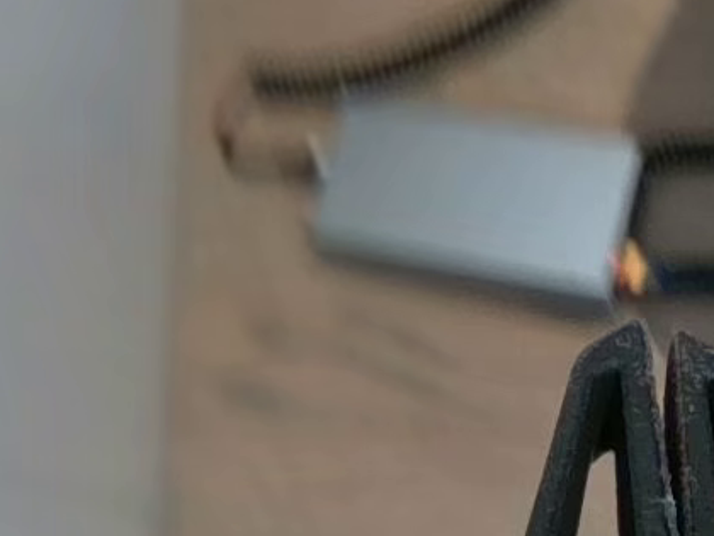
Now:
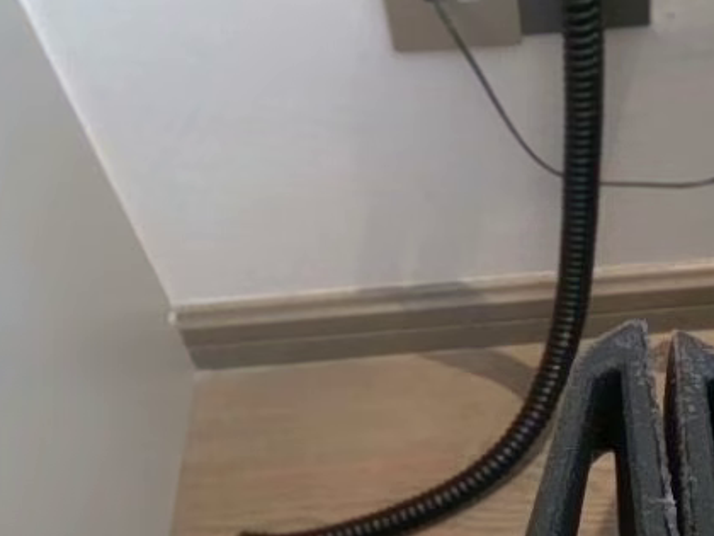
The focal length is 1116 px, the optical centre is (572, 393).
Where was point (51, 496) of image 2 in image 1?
[40, 30]
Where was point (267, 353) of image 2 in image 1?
out of view
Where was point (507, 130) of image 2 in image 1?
out of view
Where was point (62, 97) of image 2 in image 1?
out of view
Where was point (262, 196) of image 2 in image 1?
out of view
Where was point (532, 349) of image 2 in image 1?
out of view
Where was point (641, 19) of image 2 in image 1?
out of view
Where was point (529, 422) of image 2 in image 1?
out of view
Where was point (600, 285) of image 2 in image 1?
out of view
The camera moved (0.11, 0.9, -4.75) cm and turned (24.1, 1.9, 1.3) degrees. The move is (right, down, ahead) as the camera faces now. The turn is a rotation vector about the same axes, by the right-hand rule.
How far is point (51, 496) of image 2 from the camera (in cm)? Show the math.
Same point in image 1: (40, 30)
Lens distortion: small
With the camera's turn undone = (40, 30) rotated by (-24.1, -1.9, -1.3) degrees = (15, 522)
Parallax in x = 15 - 51 = -36 px
Pixels from centre = 15 - 572 = -557 px
Depth = (focal length * move right - pixels from centre * move ahead) / parallax = (1116 * 0.11 - (-557) * (-4.75)) / (-36) = (122.76 - 2645.75) / (-36) = -2522.99 / (-36) = 70.1 cm
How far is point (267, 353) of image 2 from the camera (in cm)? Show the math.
Same point in image 1: out of view, so can't triangulate
Depth by eye ~ 101.9 cm
